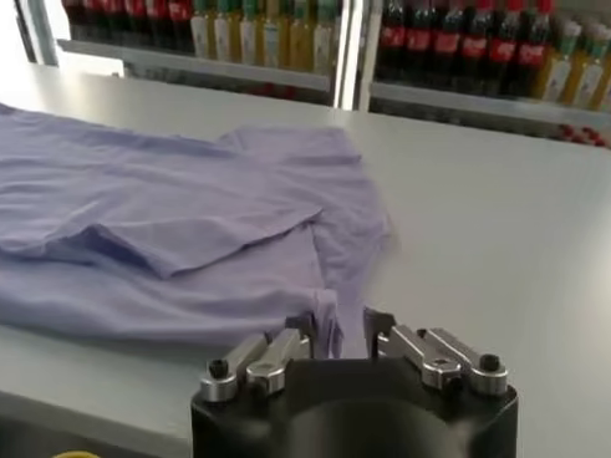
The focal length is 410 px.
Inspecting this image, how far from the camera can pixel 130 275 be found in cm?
31.8

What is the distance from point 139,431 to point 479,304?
25.3 centimetres

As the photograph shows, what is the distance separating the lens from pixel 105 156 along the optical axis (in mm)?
485

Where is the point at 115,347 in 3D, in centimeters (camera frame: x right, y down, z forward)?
(-12.3, 7.7, 27.3)

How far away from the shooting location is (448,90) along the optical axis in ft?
3.57

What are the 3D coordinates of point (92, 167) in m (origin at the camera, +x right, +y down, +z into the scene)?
(-0.229, -0.066, 0.460)

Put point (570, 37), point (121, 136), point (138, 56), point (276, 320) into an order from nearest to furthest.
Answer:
1. point (276, 320)
2. point (121, 136)
3. point (570, 37)
4. point (138, 56)

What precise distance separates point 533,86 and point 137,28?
1135mm

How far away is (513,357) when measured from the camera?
0.28 m

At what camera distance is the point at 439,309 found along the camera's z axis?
0.31 meters

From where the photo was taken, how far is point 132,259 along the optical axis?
1.076 ft

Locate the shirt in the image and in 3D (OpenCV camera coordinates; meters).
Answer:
(138, 199), at (-0.160, -0.028, 0.409)

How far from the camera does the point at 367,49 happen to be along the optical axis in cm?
105.5

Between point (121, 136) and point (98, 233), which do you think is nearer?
point (98, 233)

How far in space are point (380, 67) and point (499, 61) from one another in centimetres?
30.7

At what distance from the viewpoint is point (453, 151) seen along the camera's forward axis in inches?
22.49

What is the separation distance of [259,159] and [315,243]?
0.17 m

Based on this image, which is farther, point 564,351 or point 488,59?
point 488,59
